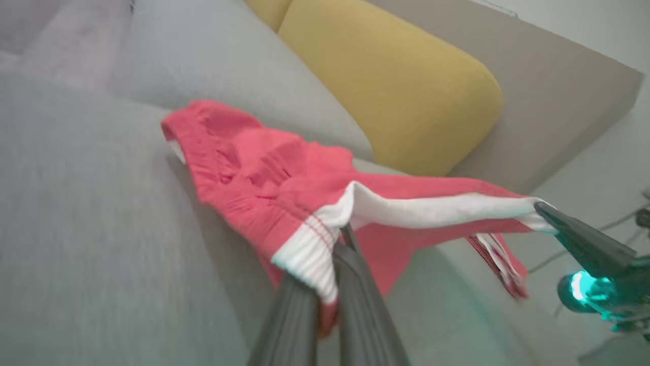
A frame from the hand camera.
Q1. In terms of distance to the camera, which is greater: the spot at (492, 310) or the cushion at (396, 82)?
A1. The cushion at (396, 82), I'd say.

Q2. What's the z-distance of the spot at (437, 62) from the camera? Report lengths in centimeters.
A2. About 65.9 cm from the camera.

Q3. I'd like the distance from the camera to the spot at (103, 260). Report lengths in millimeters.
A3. It's roughly 112 mm from the lens.

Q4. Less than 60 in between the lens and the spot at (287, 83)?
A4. Yes

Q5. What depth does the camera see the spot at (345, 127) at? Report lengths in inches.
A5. That's 25.5 in.

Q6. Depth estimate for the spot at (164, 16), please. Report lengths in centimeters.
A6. Approximately 52.0 cm.

